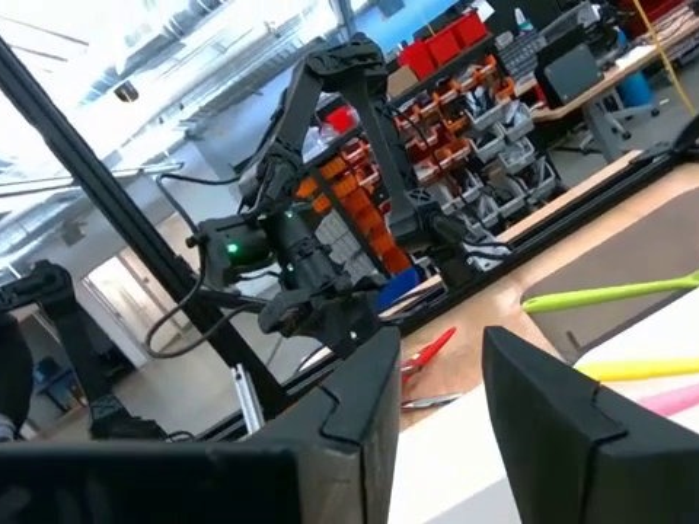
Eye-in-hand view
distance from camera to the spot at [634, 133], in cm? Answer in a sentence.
The spot at [634, 133] appears at a camera distance of 331.0 cm.
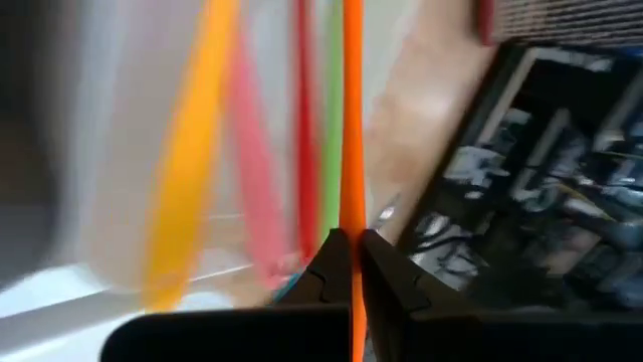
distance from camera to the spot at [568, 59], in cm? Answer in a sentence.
The spot at [568, 59] appears at a camera distance of 69.7 cm.
